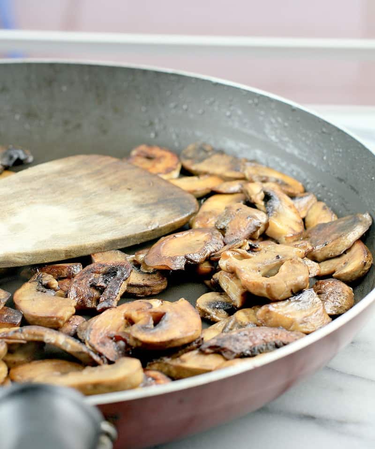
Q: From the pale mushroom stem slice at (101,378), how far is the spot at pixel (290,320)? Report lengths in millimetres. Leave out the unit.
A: 99
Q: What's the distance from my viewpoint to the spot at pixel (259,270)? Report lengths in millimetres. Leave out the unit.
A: 373
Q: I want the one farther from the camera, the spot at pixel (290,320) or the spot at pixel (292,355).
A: spot at pixel (290,320)
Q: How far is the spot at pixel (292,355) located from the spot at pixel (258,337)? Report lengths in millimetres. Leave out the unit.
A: 37
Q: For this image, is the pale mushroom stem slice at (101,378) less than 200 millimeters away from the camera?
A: no
